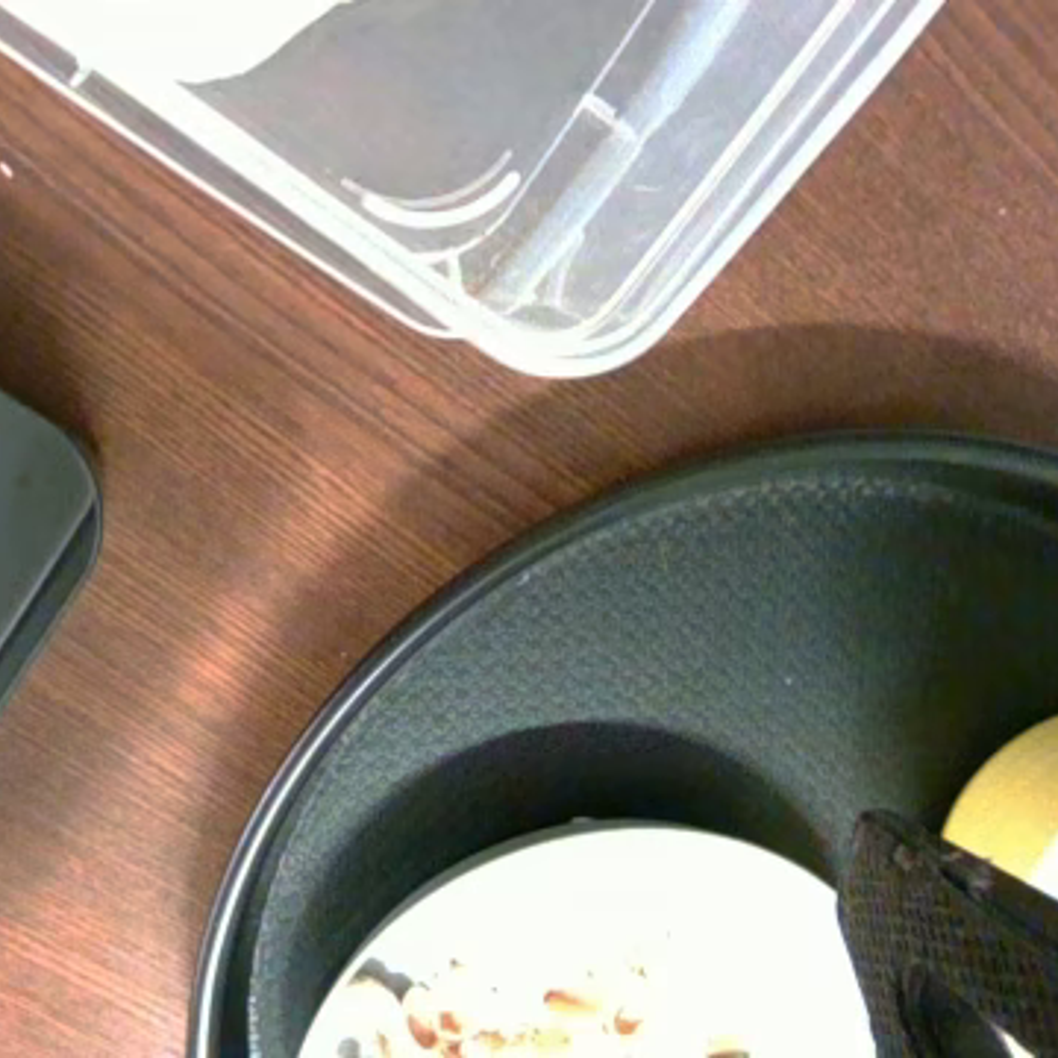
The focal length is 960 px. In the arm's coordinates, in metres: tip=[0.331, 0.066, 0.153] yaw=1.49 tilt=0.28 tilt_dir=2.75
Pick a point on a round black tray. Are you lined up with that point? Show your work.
Round black tray: pixel (753, 650)
Spot straight below the gripper: (330, 538)
Error right in the image ≈ 0.120 m
Error up in the image ≈ -0.032 m
Image right, in the arm's axes = (cos(yaw), sin(yaw)) = (cos(1.49), sin(1.49)) = (0.081, 0.997)
Image up, in the arm's axes = (-sin(yaw), cos(yaw)) = (-0.997, 0.081)
Move = error right × image right + error up × image up = 0.120 × (0.081, 0.997) + (-0.032) × (-0.997, 0.081) = (0.042, 0.117) m
New position = tip + move = (0.331, 0.066) + (0.042, 0.117) = (0.373, 0.183) m
Length of the move = √(0.042² + 0.117²) = 0.124 m
Lined up (within 0.02 m)? 0.124 ≥ 0.02, so no
